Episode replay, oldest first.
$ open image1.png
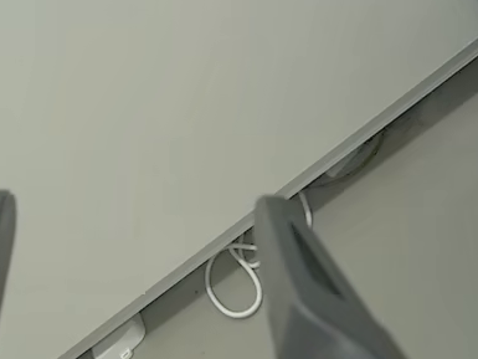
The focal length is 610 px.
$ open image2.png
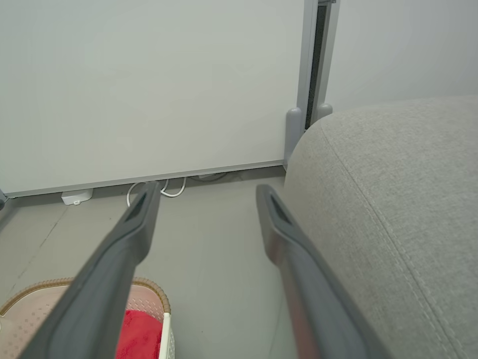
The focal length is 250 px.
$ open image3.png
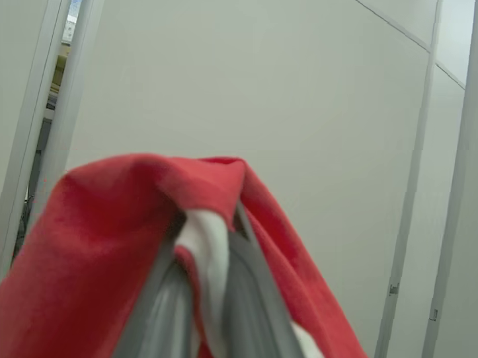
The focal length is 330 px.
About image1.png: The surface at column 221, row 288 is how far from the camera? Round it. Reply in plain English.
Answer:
I'd estimate 0.92m.
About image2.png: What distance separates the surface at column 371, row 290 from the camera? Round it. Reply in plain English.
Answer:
The camera is 0.21m from the surface at column 371, row 290.
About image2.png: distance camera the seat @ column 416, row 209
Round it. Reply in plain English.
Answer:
Around 0.22m.
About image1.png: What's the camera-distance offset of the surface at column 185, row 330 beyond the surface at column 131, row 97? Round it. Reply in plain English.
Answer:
Looks like 0.19m.
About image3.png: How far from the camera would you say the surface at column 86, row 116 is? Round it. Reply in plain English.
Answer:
That's 0.50m.
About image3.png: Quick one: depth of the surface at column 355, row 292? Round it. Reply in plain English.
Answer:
Looks like 0.97m.
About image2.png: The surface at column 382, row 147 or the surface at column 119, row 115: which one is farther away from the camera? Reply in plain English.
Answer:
The surface at column 119, row 115 is further.
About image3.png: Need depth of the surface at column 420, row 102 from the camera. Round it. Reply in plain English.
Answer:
Approximately 1.08m.
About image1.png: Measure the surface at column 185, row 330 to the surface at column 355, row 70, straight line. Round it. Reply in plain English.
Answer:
Around 0.45m.
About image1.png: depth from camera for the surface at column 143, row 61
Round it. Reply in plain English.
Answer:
0.70m, roughly.
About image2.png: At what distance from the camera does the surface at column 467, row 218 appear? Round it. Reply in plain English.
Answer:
Around 0.20m.
